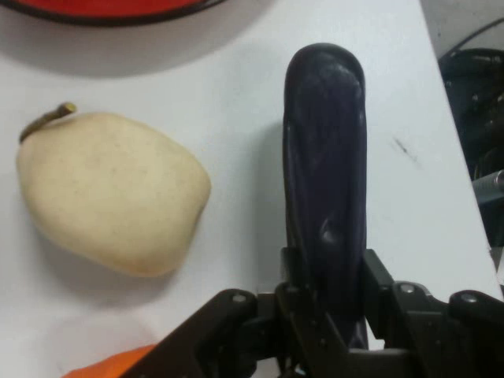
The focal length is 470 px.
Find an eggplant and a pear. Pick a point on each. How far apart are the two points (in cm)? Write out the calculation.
Eggplant: pixel (324, 189), depth ≈ 17.4 cm
Pear: pixel (110, 205), depth ≈ 19.2 cm
Offset across the image ≈ 8.4 cm
Depth offset = 19.2 − 17.4 = 1.8 cm
Straight-line distance = √(offset across the image² + depth offset²) = √(8.4² + 1.8²) = 8.6 cm
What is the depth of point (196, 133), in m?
0.26
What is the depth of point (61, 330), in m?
0.24
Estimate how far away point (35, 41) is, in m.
0.26
